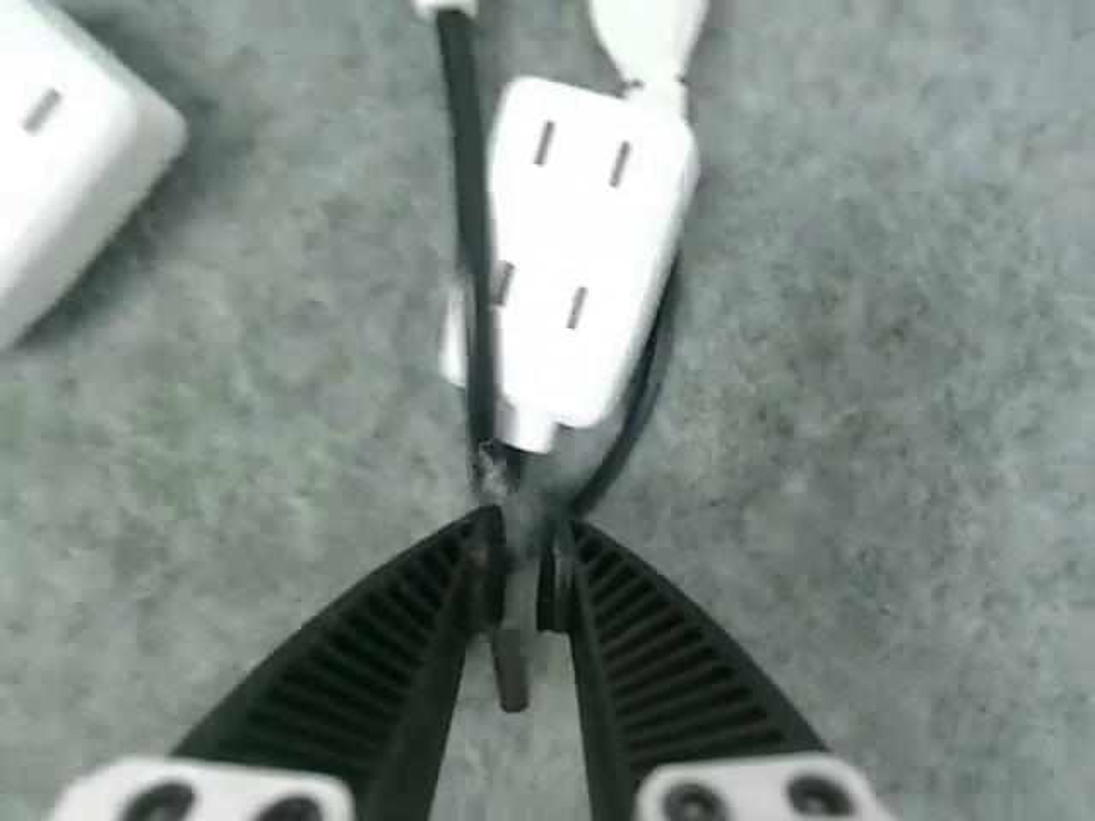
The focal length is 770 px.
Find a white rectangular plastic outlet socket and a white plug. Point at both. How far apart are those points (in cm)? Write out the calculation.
White rectangular plastic outlet socket: pixel (594, 171), depth ≈ 12.7 cm
White plug: pixel (89, 137), depth ≈ 11.7 cm
Offset across the image ≈ 7.6 cm
Depth offset = 12.7 - 11.7 = 1.0 cm
Total distance = √(offset across the image² + depth offset²) = √(7.6² + 1.0²) = 7.7 cm
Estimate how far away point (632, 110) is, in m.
0.126
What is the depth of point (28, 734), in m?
0.138
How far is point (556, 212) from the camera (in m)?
0.127
